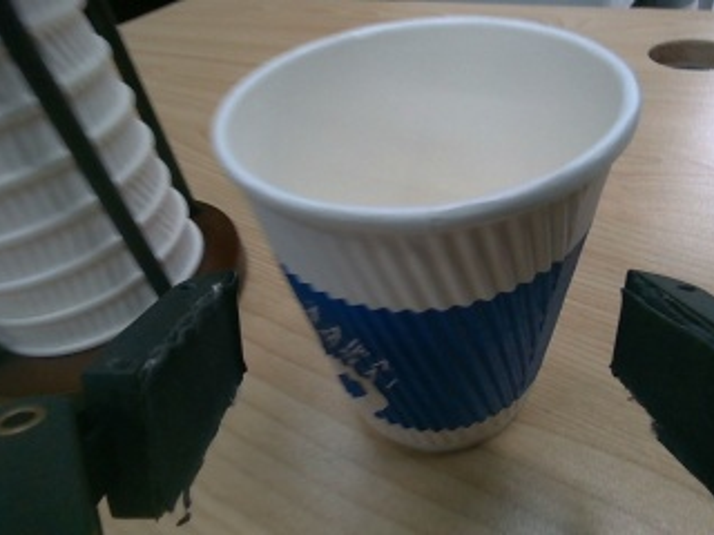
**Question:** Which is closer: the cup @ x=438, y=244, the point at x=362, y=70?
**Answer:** The cup @ x=438, y=244.

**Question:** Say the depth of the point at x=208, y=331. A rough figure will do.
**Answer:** ~8 cm.

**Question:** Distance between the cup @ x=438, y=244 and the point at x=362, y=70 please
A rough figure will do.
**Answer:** ~7 cm.

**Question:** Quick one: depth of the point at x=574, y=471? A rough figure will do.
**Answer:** ~12 cm.

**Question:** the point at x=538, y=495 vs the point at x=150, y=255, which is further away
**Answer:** The point at x=150, y=255.

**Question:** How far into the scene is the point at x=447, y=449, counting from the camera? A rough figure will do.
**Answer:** ~13 cm.

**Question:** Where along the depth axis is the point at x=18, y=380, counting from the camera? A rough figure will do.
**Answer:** ~16 cm.

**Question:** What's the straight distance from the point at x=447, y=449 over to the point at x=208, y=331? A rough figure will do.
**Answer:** ~8 cm.

